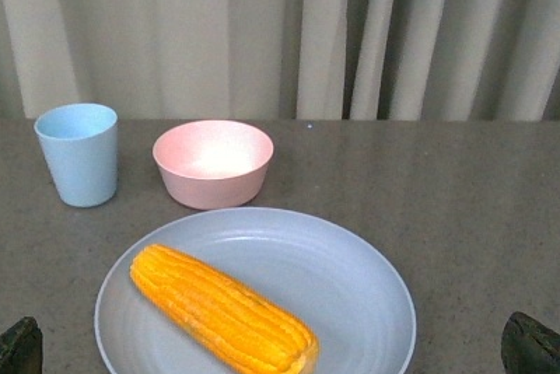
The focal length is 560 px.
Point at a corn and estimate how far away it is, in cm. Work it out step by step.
Location: (244, 328)
Endpoints: (202, 344), (245, 285)
Size in pixels = sqrt((245 - 202)^2 + (344 - 285)^2) = 73 px
Physical size ≈ 4.9 cm
Depth = focal length * physical size / size in pixels = 560 * 4.9 / 73 = 37.6 cm
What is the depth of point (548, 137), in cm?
69.4
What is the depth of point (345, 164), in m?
0.636
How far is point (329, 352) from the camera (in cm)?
39.3
